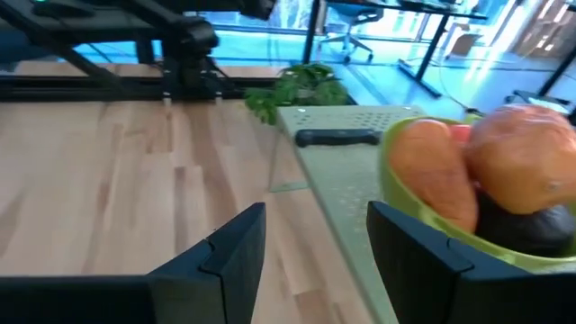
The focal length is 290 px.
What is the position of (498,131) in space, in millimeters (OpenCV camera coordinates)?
(124, -19, 175)

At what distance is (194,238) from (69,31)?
0.68 m

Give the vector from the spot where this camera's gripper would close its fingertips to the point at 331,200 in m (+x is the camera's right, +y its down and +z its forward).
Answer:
(0.024, 0.016, 0.159)

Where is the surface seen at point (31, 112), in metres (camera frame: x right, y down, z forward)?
(-0.482, -0.091, 0.528)

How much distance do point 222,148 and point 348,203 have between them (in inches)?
13.06

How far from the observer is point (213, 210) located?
42.7 cm

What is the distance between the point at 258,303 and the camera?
13.21 inches

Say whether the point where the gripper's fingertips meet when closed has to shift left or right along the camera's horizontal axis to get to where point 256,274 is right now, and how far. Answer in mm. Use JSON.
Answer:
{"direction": "left", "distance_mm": 22}

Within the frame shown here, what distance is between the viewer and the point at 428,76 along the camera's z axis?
11.170ft

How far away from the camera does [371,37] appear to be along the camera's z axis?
383.1 centimetres

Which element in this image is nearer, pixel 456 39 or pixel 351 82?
pixel 351 82

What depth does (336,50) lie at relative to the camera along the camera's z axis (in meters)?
3.57

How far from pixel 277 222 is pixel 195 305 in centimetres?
38.7

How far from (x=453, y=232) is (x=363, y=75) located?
3220 mm

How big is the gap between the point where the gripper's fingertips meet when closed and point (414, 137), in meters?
0.12

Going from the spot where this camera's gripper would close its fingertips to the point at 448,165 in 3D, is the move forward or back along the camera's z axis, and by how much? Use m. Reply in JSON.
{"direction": "forward", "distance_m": 0.075}

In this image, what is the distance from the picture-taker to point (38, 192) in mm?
402

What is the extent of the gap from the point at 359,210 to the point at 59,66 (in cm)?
75.6

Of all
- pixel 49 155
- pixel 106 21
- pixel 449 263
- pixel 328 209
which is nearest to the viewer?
pixel 449 263

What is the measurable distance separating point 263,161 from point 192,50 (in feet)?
0.88

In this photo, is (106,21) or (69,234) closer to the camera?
(69,234)

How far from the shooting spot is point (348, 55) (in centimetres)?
342.2

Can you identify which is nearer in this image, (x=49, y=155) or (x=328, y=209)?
(x=328, y=209)

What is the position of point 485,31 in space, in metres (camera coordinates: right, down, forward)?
(2.922, -1.995, 4.391)

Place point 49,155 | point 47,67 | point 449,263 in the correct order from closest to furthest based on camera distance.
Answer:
1. point 449,263
2. point 49,155
3. point 47,67

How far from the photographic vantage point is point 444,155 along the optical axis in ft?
0.61

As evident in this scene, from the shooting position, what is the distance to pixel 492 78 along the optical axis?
3676mm
